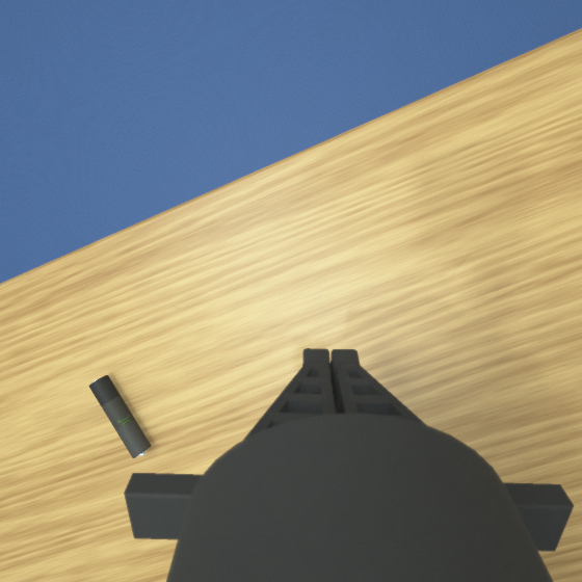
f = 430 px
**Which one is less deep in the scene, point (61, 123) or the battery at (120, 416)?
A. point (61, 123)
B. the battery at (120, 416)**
B. the battery at (120, 416)

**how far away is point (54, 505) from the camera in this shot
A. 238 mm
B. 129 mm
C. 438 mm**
A. 238 mm

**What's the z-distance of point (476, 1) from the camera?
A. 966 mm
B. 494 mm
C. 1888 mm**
A. 966 mm

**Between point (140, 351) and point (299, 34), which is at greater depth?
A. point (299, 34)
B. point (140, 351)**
A. point (299, 34)

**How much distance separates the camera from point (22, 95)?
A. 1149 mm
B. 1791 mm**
A. 1149 mm

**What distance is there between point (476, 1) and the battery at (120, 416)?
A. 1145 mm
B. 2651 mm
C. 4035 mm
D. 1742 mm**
A. 1145 mm

